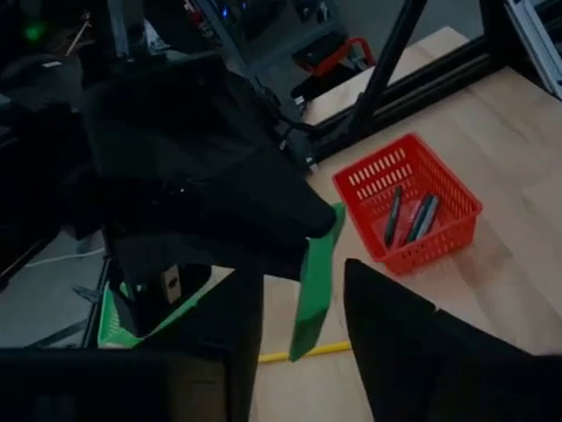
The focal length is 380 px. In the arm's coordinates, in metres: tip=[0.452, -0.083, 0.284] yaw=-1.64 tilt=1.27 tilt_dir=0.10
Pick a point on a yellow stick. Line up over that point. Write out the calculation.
Yellow stick: pixel (331, 349)
Going straight down, the gripper lands at: (310, 280)
Error right in the picture ≈ -0.090 m, after correcting for the viewing angle (in raw pixels, the point is right of the landing spot)
Error up in the picture ≈ 0.142 m, after correcting for the viewing angle (in raw pixels, the point is below the landing spot)
Picture right, in the arm's axes = (cos(yaw), sin(yaw)) = (cos(-1.64), sin(-1.64)) = (-0.069, -0.998)
Picture up, in the arm's axes = (-sin(yaw), cos(yaw)) = (0.998, -0.069)
Move = error right · picture right + error up · picture up = -0.090 · (-0.069, -0.998) + 0.142 · (0.998, -0.069) = (0.148, 0.080) m
Target = tip + move = (0.452, -0.083) + (0.148, 0.080) = (0.600, -0.003) m
Distance to move = √(0.148² + 0.080²) = 0.168 m
Already lined up (within 0.02 m)? 0.168 ≥ 0.02, so no
